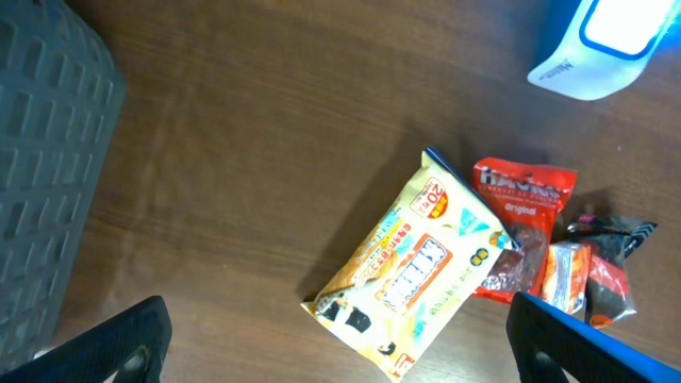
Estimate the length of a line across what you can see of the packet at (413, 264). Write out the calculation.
Physical size: about 19.9 cm
Opposite edges: (349, 345), (474, 191)
Apparent size = sqrt((474 - 349)^2 + (345 - 191)^2) = 198 px
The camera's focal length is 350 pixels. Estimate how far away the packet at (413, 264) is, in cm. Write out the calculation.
Distance = focal length * physical size / apparent size = 350 * 19.9 / 198 = 35.2 cm
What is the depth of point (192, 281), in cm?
36.4
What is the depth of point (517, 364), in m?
0.091
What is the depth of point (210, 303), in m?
0.367
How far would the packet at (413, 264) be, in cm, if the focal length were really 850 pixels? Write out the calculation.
Distance = focal length * physical size / apparent size = 850 * 19.9 / 198 = 85.4 cm
